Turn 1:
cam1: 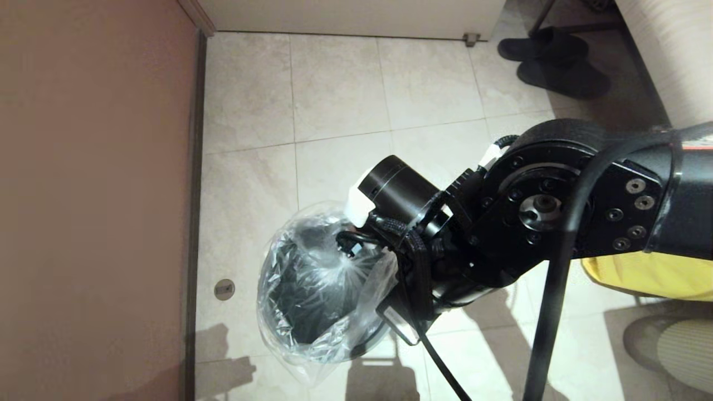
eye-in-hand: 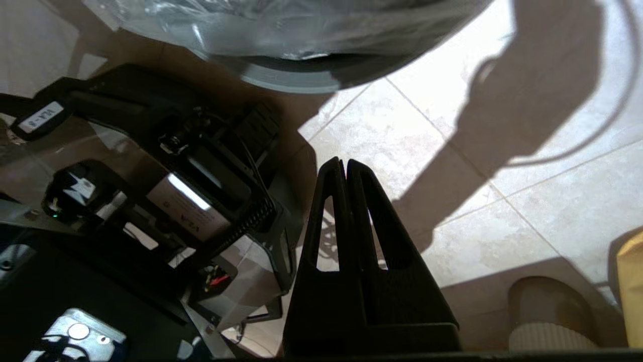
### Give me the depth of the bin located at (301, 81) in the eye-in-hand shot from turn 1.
20.6 cm from the camera.

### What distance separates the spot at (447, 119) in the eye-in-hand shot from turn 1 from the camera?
49.4 cm, roughly.

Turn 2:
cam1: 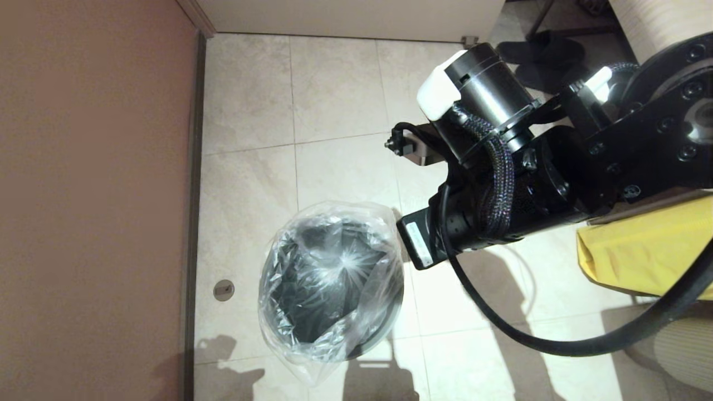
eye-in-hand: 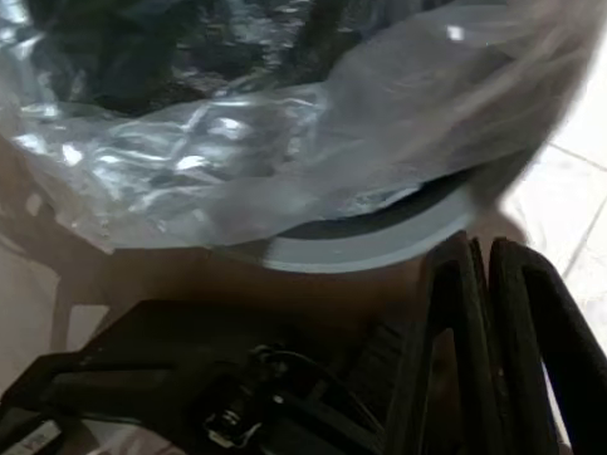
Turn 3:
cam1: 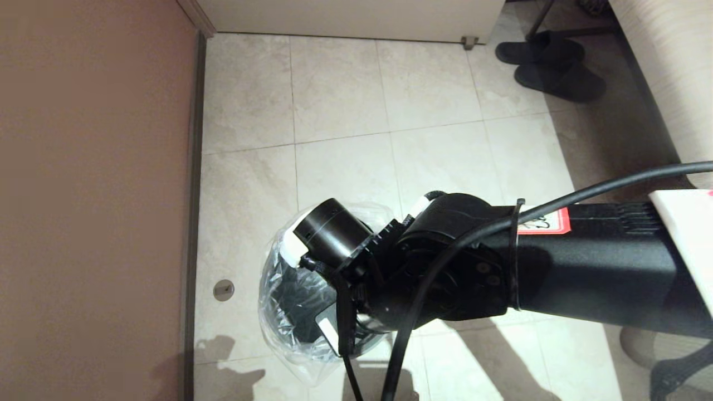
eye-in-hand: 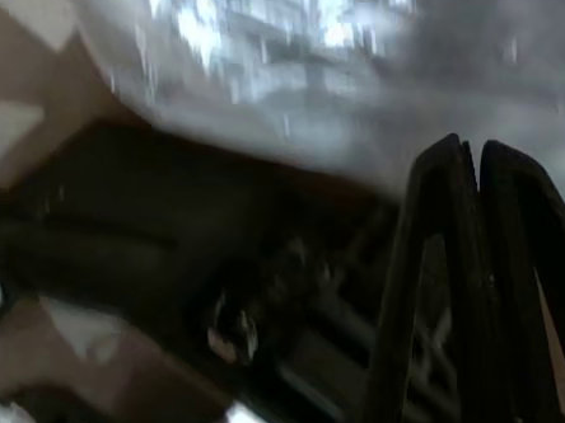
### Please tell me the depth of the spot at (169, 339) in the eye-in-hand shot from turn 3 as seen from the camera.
39.4 cm or so.

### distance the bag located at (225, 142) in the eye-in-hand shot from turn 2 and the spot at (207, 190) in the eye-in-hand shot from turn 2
I get 1.9 cm.

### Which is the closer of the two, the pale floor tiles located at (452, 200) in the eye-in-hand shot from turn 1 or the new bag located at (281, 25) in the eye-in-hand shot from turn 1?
Should be the new bag.

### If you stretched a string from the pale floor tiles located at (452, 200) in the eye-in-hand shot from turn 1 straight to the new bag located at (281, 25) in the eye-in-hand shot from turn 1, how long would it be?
That's roughly 51.2 cm.

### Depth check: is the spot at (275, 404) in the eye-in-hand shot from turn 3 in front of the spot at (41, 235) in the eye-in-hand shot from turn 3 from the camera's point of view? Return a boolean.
True

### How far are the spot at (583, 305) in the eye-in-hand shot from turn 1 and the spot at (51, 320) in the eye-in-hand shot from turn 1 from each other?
Roughly 84.4 cm.

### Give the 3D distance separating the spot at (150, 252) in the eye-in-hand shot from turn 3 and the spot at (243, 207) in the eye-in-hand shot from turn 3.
approx 7.8 cm

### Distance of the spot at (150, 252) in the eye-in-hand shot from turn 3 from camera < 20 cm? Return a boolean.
False

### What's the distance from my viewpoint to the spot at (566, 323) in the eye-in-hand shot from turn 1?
Roughly 57.2 cm from the viewpoint.

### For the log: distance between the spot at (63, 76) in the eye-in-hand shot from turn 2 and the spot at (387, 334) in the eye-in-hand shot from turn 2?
The distance is about 33.3 cm.

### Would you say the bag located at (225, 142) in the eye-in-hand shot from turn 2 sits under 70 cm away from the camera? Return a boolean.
True

